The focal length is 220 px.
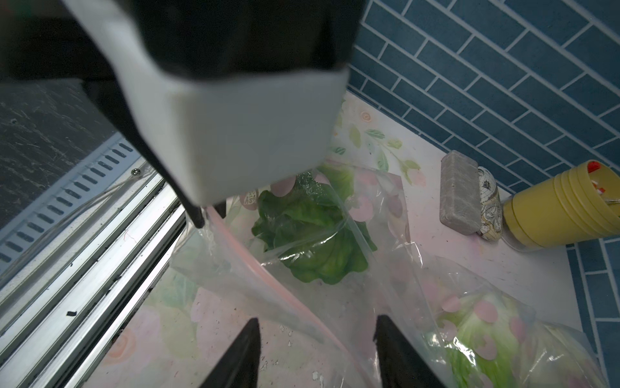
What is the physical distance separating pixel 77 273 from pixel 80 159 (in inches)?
5.21

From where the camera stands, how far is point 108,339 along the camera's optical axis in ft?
0.732

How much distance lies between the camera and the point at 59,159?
0.266 metres

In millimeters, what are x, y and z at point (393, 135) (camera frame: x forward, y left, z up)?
(489, -179, 138)

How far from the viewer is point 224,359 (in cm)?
7.1

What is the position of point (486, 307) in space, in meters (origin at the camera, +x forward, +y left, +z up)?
(0.292, -0.233, -0.133)

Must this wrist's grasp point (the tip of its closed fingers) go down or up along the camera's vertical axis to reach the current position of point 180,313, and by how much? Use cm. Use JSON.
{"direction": "down", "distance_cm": 6.8}

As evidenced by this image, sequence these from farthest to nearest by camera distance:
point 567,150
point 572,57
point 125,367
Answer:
point 567,150 > point 572,57 > point 125,367

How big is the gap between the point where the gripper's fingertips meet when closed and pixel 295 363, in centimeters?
21.4

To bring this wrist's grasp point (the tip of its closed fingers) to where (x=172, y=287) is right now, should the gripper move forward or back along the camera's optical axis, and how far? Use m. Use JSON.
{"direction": "forward", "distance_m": 0.160}

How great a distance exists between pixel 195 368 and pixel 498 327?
364 millimetres

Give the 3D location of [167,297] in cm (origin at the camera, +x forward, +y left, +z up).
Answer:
(25.1, 16.8, -10.3)

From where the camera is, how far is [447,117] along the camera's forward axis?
0.510 m

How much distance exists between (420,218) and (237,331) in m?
0.354

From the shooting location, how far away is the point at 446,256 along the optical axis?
1.318 ft

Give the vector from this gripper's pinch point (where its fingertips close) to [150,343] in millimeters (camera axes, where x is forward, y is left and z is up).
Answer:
(136, 174, -90)

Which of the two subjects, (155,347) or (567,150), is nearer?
(155,347)

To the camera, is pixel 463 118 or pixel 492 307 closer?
pixel 492 307

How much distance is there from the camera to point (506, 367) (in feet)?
0.832

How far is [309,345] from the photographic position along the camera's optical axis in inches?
10.80

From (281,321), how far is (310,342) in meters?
0.045

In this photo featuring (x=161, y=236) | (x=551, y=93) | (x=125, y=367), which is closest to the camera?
(x=125, y=367)

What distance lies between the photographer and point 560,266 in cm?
49.0

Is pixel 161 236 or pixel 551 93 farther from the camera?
pixel 551 93

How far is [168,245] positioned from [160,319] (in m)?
0.078

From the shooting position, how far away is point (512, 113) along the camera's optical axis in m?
0.456

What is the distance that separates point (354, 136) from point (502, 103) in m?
0.314
